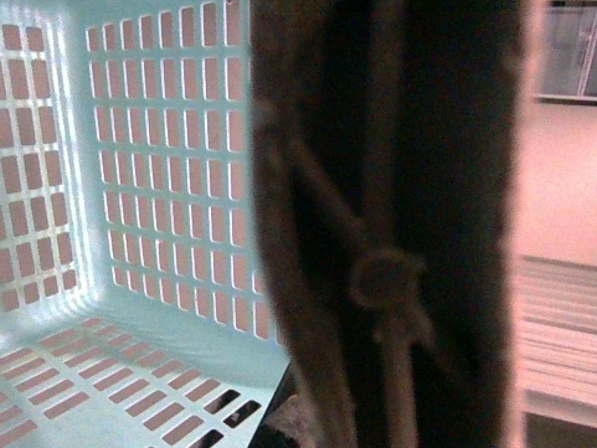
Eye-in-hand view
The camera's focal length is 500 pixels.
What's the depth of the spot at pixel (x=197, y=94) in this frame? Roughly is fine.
28 centimeters
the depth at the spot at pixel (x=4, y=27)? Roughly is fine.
28 centimeters
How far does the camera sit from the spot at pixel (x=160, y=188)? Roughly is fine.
31 centimeters
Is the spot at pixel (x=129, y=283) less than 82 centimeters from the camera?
yes
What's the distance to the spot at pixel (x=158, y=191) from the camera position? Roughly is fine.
31 centimeters
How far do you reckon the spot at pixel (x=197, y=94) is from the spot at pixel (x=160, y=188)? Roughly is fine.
6 centimeters
